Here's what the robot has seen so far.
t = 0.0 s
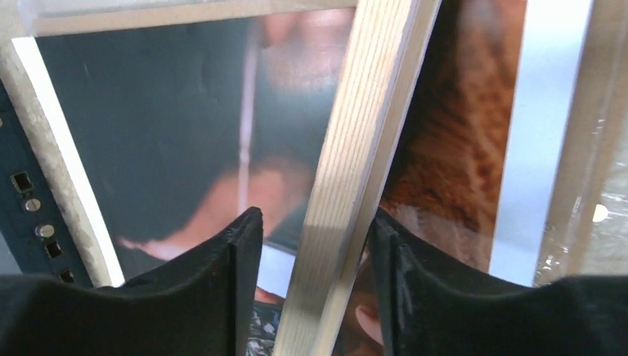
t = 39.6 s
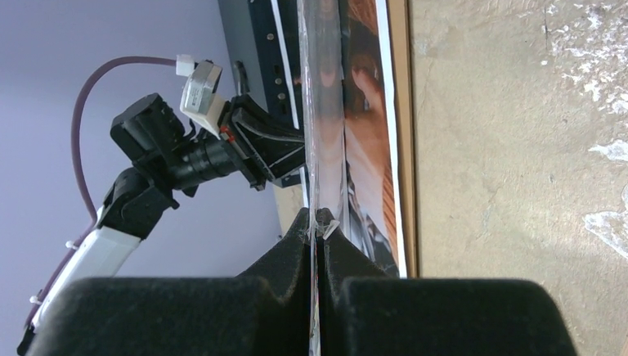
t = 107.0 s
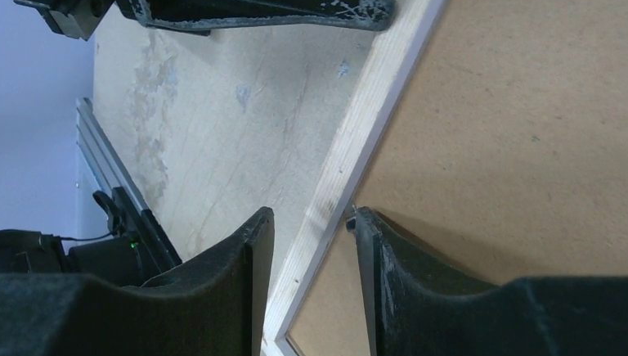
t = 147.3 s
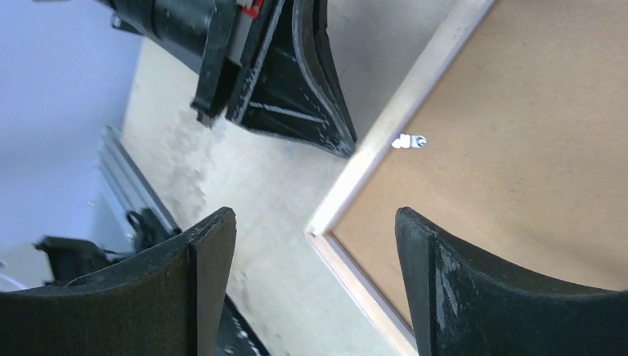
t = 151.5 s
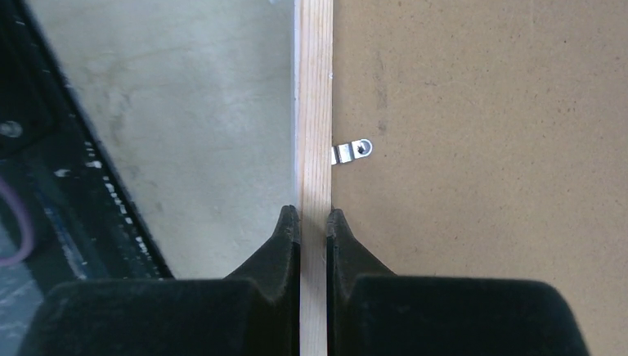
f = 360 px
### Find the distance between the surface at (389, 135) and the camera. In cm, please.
17.1 cm

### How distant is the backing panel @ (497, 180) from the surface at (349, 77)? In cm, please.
9.2 cm

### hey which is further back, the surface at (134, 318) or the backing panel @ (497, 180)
The backing panel @ (497, 180)

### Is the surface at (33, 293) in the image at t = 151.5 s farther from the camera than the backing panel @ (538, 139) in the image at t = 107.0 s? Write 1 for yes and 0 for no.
1

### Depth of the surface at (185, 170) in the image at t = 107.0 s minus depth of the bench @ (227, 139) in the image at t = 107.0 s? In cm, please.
5.4 cm

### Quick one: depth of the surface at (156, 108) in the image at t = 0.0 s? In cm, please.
20.4 cm

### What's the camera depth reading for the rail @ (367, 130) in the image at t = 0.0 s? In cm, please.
11.0 cm

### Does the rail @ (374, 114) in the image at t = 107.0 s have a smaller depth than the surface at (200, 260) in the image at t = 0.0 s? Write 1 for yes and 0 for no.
0

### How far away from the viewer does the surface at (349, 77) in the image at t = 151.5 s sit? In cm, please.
16.4 cm

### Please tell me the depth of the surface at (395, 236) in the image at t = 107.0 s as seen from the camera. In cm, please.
10.7 cm

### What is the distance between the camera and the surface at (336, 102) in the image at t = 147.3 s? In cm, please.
21.4 cm

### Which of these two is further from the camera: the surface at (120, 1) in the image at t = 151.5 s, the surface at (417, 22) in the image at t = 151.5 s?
The surface at (120, 1) in the image at t = 151.5 s

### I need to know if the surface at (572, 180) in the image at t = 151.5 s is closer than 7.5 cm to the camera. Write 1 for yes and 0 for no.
0

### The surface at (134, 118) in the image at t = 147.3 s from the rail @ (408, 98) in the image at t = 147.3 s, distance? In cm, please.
45.0 cm

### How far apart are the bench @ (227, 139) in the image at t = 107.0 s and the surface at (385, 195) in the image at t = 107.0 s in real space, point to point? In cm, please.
13.9 cm

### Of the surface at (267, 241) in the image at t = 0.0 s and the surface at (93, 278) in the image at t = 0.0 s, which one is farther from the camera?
The surface at (93, 278) in the image at t = 0.0 s

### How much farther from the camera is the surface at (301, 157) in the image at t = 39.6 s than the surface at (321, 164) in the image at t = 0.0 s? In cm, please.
31.7 cm

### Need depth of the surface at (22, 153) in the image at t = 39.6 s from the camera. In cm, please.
73.5 cm

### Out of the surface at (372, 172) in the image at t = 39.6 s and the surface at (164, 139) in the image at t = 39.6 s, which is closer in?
The surface at (372, 172) in the image at t = 39.6 s

